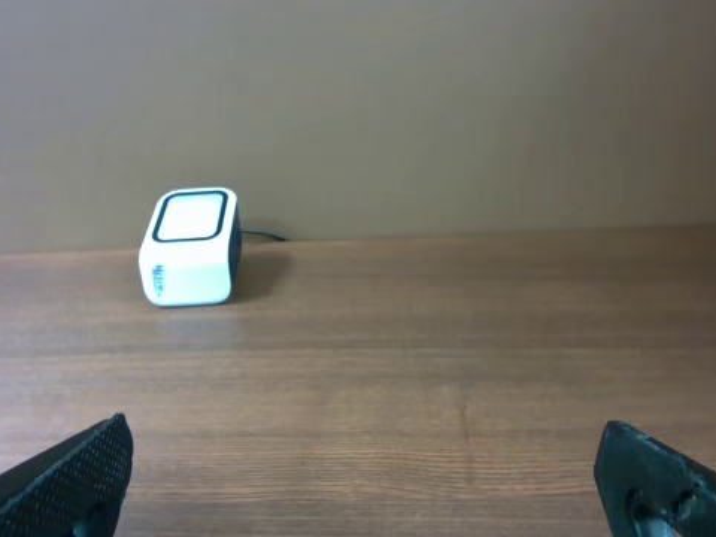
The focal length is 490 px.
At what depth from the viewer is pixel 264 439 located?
0.33 metres

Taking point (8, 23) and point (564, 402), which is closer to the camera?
point (564, 402)

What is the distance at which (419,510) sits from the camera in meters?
0.28

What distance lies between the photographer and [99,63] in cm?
53.7

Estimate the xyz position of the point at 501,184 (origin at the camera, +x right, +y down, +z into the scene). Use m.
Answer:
(0.180, -0.105, 0.599)

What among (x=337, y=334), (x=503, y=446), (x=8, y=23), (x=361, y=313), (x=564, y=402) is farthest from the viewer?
(x=8, y=23)

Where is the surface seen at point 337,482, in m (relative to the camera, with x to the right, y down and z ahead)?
(-0.012, 0.132, 0.298)

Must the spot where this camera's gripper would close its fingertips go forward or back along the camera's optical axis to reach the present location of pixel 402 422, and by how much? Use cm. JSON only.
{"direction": "forward", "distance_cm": 24.5}

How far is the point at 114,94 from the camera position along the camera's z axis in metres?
0.55

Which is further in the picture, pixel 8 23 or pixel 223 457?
pixel 8 23

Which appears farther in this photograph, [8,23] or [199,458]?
[8,23]

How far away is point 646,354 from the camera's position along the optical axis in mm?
394

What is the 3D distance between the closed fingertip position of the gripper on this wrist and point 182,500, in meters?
0.25

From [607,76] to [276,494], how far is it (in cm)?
54.3

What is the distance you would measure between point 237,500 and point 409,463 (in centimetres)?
10.8

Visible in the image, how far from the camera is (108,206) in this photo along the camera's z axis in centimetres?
61.6

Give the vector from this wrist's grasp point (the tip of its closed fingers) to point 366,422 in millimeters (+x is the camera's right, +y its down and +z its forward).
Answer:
(5, 74, 247)

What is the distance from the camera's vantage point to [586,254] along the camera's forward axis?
56.0 cm

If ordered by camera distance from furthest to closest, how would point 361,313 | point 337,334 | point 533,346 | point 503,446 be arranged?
point 361,313, point 337,334, point 533,346, point 503,446

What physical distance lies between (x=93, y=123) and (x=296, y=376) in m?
0.41

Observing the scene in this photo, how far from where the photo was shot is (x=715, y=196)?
602 millimetres

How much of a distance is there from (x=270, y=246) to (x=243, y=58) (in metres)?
0.22

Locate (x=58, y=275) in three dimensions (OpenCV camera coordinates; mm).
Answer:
(-358, 8, 581)

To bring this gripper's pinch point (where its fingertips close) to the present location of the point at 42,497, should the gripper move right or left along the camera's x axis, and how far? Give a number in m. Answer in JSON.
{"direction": "left", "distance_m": 0.047}

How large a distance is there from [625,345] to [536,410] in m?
0.12

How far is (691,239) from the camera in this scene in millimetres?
583

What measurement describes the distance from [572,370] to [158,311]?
391 mm
